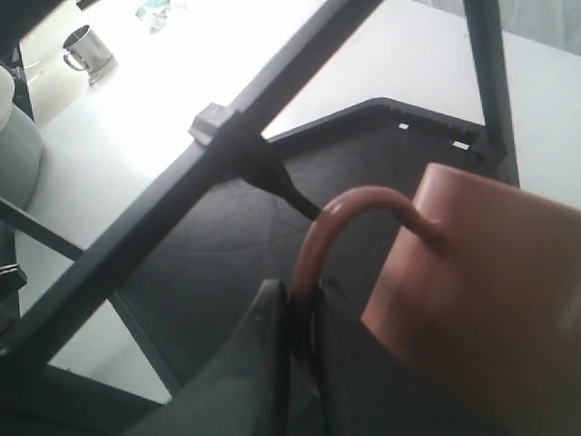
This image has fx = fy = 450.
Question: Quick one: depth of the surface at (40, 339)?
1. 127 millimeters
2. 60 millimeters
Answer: 1.

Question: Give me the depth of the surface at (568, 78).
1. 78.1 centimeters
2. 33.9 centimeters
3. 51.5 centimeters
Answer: 3.

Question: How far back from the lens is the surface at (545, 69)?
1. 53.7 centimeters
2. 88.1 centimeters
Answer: 1.

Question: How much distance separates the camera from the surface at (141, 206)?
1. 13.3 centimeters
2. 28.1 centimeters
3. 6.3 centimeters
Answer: 1.

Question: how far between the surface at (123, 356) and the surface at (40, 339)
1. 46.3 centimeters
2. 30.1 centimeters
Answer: 1.

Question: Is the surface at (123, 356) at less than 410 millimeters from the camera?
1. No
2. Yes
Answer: 1.

